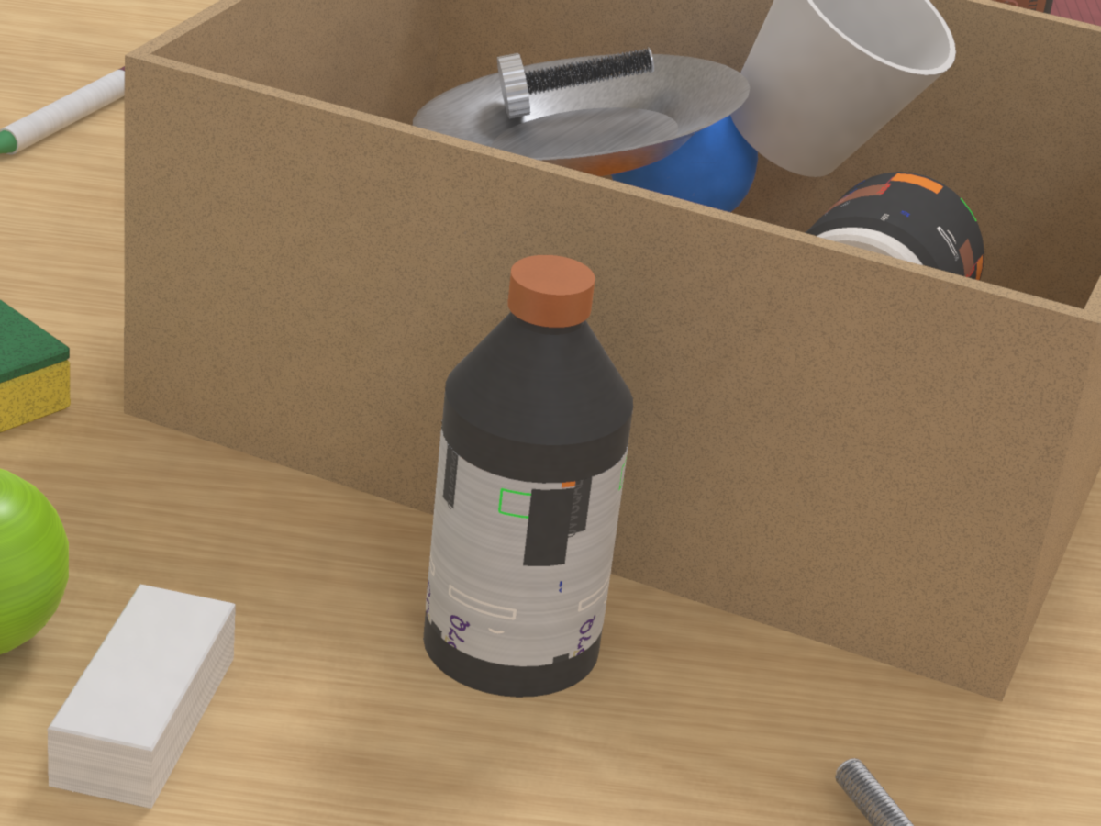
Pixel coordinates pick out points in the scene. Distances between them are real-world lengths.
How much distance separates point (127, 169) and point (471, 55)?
0.297m

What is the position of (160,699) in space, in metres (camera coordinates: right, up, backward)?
(-0.137, -0.100, -0.784)

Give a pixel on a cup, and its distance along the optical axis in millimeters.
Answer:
(835, 77), 992 millimeters

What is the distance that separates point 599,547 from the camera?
83.0cm

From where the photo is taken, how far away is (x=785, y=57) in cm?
100.3

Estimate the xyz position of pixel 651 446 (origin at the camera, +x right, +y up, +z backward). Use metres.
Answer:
(0.040, -0.013, -0.889)

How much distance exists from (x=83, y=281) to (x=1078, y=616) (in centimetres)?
49.7

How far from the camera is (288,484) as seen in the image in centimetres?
95.8

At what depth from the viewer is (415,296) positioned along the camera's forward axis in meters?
0.902

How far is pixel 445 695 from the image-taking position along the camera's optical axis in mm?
846

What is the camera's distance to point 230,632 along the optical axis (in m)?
0.839

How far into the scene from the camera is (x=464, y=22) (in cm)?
117.3

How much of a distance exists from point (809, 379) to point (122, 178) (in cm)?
48.8

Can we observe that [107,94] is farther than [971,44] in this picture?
Yes

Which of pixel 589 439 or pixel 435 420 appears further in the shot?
pixel 435 420

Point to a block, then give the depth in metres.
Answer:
(141, 697), 0.785 metres

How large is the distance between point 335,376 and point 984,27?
36.3cm

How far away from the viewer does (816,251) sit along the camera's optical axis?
82.1cm

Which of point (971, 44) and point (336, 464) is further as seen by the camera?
point (971, 44)
